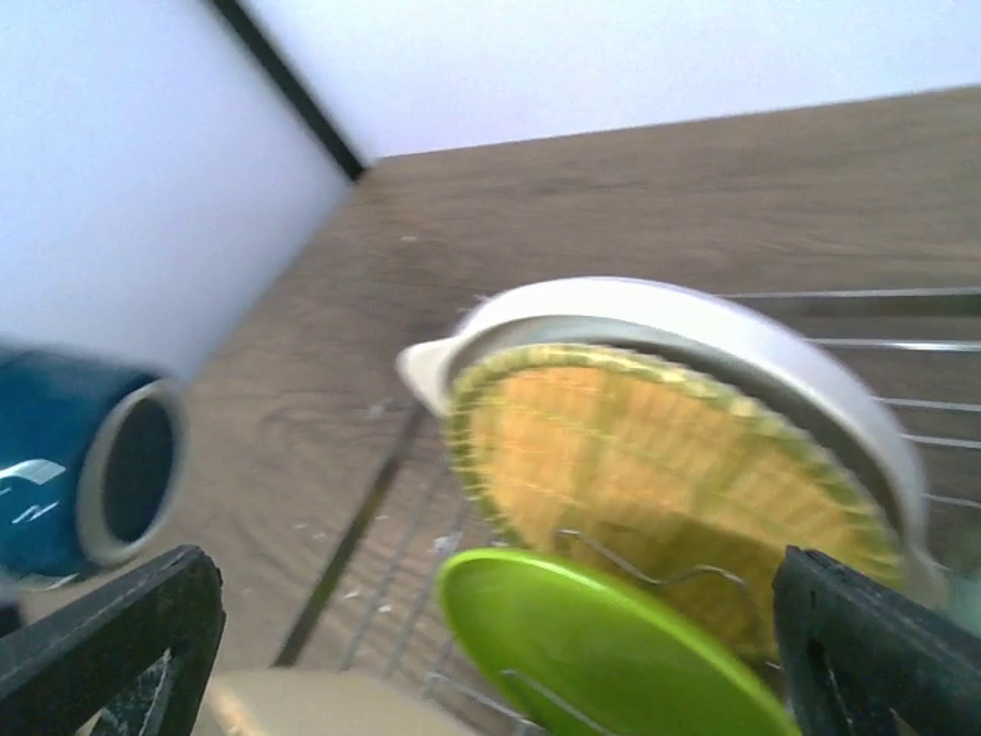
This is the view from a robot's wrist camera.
Q: So, is the dish rack at <370, 604> currently right of my fingers?
A: No
Q: With a reach of 20 centimetres from the fingertips, would the gripper be unable to touch the lime green plate at <584, 650> without moving the arm?
A: No
Q: Relative to where the lime green plate at <584, 650> is, is the dish rack at <370, 604> farther from the lens or closer to it?
A: farther
